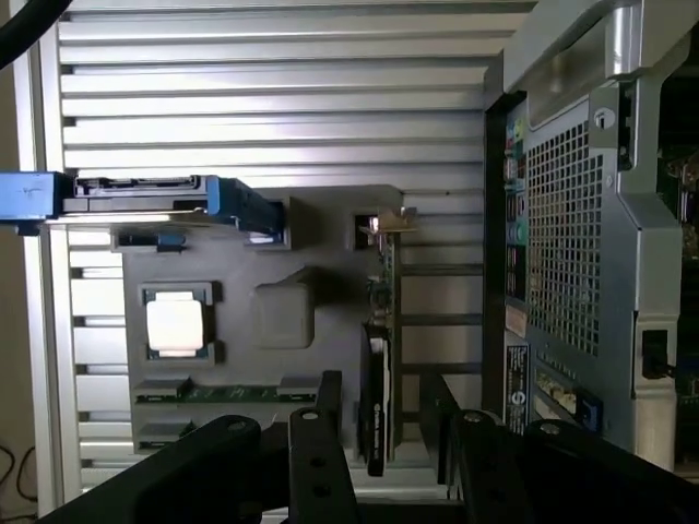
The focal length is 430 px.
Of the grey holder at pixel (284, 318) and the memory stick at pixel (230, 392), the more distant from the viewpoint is the memory stick.
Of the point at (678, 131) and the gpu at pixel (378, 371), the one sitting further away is the point at (678, 131).
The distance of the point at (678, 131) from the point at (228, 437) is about 14.3 in.
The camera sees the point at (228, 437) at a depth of 3.7 in.
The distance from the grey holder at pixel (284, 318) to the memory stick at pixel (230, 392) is 6.6 in.
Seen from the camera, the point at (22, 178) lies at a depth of 7.0 in.
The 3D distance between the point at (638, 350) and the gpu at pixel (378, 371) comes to 5.4 in.
